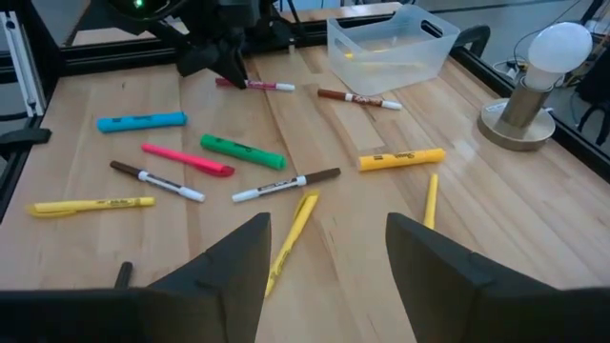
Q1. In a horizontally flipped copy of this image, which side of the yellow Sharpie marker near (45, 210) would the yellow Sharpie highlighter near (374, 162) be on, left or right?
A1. left

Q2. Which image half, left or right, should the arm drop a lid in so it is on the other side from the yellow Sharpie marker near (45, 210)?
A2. right

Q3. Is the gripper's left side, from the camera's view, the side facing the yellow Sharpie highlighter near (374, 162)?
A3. no

